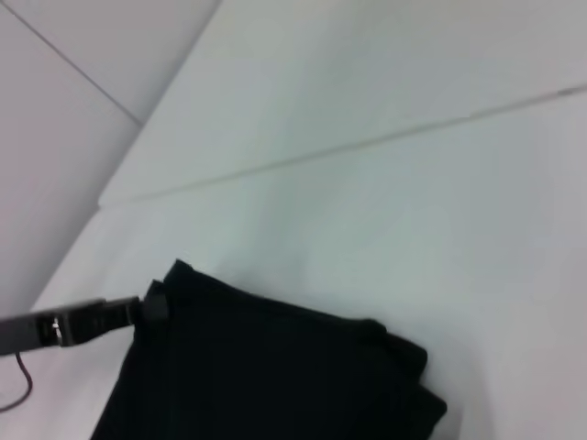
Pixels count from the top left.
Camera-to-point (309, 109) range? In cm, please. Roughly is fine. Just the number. 59
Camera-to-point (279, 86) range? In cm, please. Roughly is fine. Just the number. 68
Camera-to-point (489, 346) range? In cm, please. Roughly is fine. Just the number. 30
